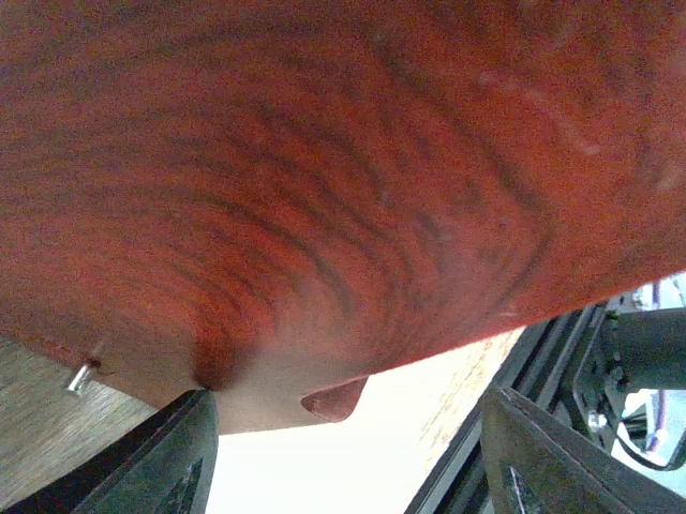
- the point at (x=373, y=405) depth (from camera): 185 millimeters
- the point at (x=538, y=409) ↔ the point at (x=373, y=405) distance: 115 millimeters
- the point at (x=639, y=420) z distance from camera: 373 millimeters
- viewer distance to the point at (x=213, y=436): 92 millimeters
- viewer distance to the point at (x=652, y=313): 334 millimeters
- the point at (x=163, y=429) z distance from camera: 71 millimeters
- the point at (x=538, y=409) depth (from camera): 78 millimeters
